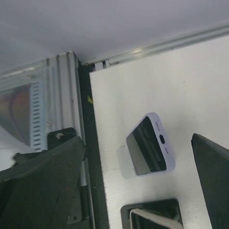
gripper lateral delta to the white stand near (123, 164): left: 3.2 centimetres
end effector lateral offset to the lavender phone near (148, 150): right: 1.4 centimetres
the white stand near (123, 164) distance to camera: 39.6 centimetres
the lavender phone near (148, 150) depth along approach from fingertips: 4.3 centimetres
